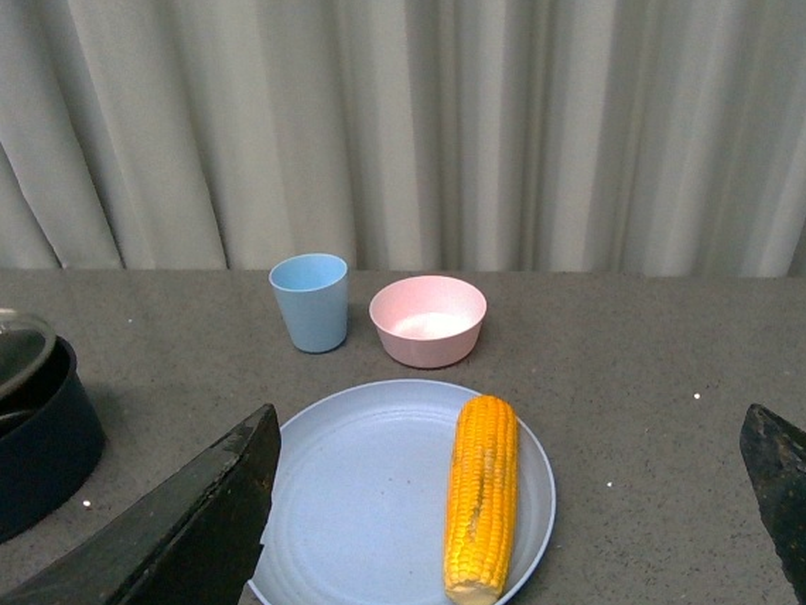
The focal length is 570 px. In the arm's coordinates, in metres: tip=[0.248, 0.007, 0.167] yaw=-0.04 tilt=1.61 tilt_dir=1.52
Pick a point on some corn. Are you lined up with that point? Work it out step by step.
Corn: pixel (482, 498)
Where the gripper would land, going straight down: below the picture
Offset right in the picture ~ 0.006 m
Offset up in the picture ~ 0.186 m
Picture right, in the arm's axes = (cos(yaw), sin(yaw)) = (cos(-0.04), sin(-0.04)) = (0.999, -0.040)
Picture up, in the arm's axes = (-sin(yaw), cos(yaw)) = (0.040, 0.999)
Move = offset right * picture right + offset up * picture up = 0.006 * (0.999, -0.040) + 0.186 * (0.040, 0.999) = (0.013, 0.186) m
Target = tip + move = (0.248, 0.007) + (0.013, 0.186) = (0.261, 0.193) m
Length of the move = sqrt(0.013**2 + 0.186**2) = 0.186 m
Lined up (within 0.02 m)? 0.186 >= 0.02, so no
